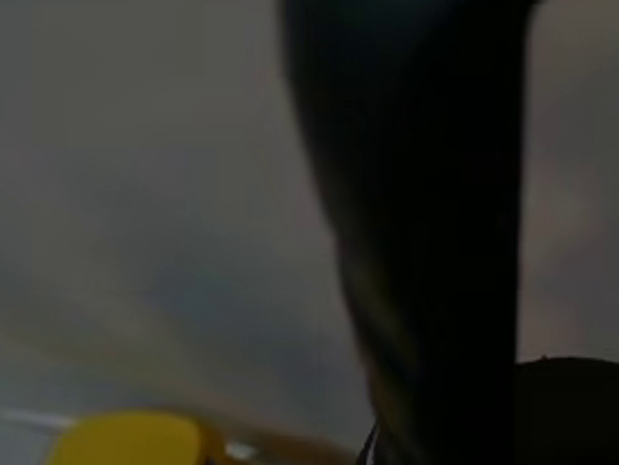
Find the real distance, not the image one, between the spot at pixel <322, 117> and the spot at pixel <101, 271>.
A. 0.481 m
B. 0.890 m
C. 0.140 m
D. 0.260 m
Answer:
A
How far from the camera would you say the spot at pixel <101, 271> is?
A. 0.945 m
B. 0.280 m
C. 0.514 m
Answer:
C
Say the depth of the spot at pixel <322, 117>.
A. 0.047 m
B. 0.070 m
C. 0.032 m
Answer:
A
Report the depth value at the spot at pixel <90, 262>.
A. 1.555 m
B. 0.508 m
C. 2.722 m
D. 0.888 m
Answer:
B
